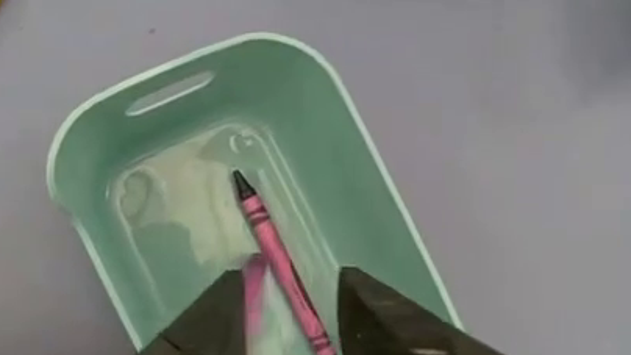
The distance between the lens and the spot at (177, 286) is 20.8 centimeters.
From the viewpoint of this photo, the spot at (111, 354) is 19.6 centimeters away.
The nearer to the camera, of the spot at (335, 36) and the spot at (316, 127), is the spot at (316, 127).
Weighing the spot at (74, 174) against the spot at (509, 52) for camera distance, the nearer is the spot at (74, 174).
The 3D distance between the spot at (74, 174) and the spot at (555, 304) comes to 23.6 centimeters.
